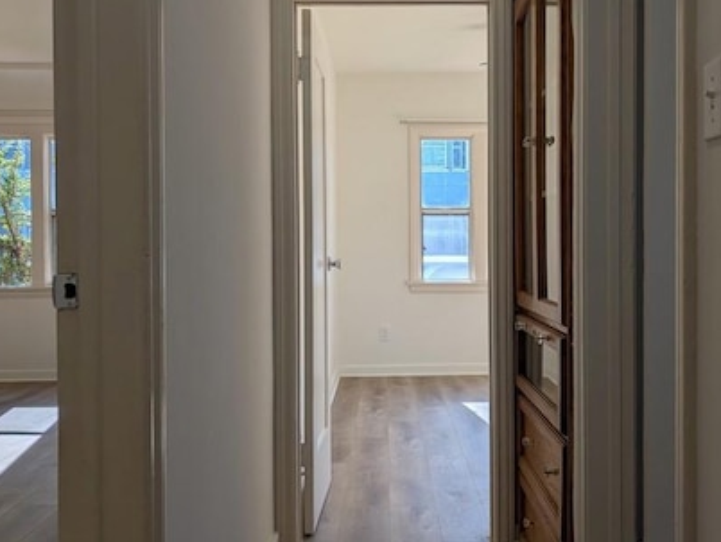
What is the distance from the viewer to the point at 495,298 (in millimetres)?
2674

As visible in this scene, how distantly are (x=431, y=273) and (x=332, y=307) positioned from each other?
1.71 meters

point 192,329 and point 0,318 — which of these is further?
point 0,318

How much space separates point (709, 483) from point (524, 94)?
1680mm

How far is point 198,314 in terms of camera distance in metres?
1.61

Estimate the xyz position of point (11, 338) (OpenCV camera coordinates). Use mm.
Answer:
(-2740, 528, 6155)

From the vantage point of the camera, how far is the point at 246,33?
2230 millimetres

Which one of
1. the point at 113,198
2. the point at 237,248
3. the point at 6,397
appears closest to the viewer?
the point at 113,198

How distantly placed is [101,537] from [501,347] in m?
1.70

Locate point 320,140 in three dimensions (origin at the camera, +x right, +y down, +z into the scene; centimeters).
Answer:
(-18, -59, 341)

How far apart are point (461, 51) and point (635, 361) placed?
13.5 ft

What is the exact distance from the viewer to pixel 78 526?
1.27 meters

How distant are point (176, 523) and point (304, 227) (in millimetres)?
1596

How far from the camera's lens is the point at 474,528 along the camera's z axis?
2.87 metres

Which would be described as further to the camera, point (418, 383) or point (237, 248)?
point (418, 383)

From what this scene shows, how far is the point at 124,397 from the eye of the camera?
4.10ft

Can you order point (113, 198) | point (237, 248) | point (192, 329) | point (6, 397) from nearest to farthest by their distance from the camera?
point (113, 198)
point (192, 329)
point (237, 248)
point (6, 397)

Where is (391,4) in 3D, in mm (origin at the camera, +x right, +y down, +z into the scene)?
(117, -971, 2709)

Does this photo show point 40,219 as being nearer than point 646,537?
No

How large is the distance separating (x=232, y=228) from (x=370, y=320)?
14.2 ft

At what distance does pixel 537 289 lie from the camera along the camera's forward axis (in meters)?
2.32

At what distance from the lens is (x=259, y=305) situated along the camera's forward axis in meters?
2.42

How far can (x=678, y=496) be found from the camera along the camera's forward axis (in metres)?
1.14
